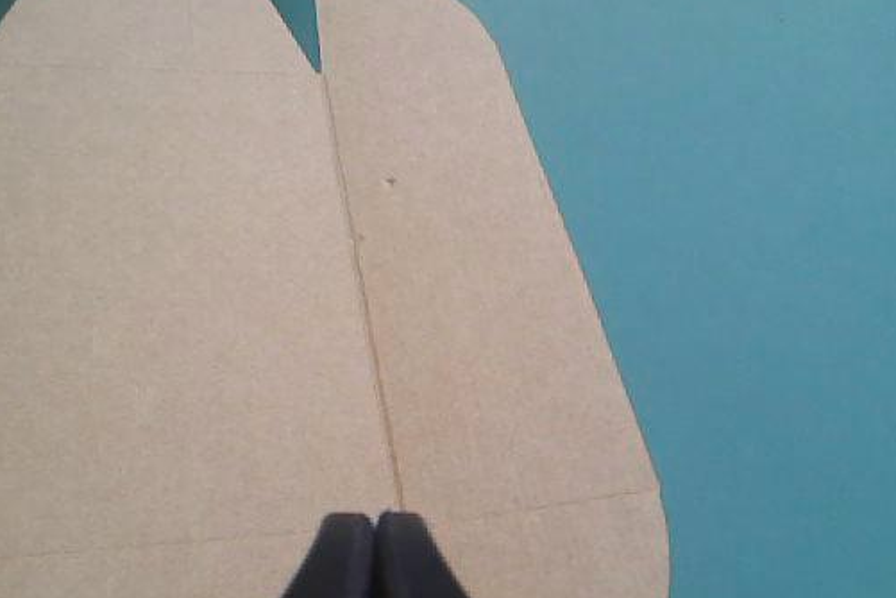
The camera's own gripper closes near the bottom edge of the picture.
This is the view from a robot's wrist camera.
[request] If I wanted my jaws lined up with the lid at (152, 278), how far would I slide sideways (cm)?
[reply] 9.5 cm to the left
[request] From the tips of the fingers, how far forward along the approach axis is the lid at (152, 278) (cm)?
[reply] 27.5 cm
